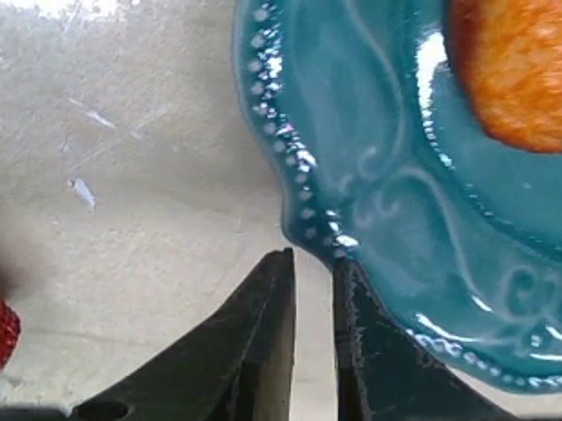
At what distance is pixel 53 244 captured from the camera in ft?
0.609

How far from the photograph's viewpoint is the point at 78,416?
7.9cm

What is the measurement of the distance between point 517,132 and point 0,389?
0.157 meters

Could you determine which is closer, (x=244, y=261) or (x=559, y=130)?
(x=559, y=130)

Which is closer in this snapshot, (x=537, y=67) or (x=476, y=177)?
(x=537, y=67)

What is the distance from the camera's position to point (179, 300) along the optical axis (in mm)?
197

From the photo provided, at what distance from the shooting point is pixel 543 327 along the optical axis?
195 mm

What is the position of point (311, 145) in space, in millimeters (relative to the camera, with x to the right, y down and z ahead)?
(7, -15, 161)

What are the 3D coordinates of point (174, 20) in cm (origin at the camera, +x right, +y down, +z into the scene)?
(-2.4, -4.3, 15.8)

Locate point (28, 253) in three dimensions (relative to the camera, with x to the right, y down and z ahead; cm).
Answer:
(-6.4, 1.1, 18.6)

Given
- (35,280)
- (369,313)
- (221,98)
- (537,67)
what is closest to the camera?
(369,313)

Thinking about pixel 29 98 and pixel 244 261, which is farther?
pixel 244 261

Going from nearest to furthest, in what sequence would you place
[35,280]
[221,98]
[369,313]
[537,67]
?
[369,313], [537,67], [221,98], [35,280]

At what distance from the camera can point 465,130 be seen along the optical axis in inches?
6.78

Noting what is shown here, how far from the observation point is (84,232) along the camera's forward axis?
184 mm

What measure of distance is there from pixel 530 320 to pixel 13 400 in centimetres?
14.7

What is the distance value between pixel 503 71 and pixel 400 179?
37 millimetres

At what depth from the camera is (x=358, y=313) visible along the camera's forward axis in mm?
113

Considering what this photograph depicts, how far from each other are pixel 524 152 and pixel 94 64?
0.352 feet

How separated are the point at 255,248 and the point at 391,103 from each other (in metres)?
0.054

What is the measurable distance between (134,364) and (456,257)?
0.364 feet

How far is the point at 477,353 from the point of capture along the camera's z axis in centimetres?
19.6

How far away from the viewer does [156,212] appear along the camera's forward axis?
0.183 m
